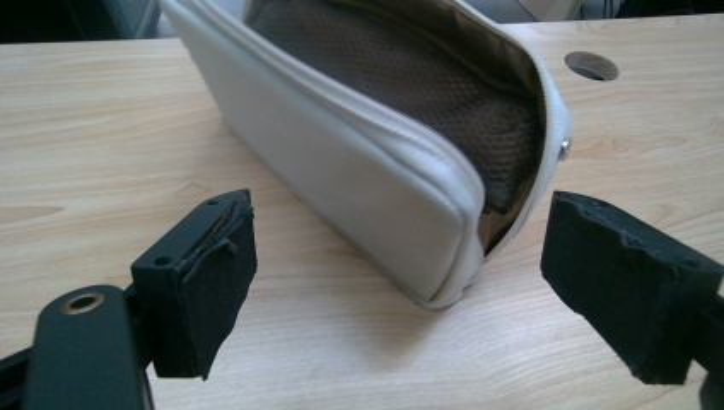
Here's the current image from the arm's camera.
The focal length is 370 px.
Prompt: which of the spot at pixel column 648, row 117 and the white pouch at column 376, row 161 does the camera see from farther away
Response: The spot at pixel column 648, row 117.

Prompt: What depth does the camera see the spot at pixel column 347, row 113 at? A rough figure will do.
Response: 13 cm.

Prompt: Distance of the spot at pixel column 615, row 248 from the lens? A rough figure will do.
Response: 8 cm.

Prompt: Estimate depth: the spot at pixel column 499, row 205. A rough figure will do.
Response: 16 cm.

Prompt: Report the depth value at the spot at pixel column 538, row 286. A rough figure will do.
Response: 20 cm.

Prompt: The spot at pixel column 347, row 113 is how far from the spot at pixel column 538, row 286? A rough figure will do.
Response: 14 cm.

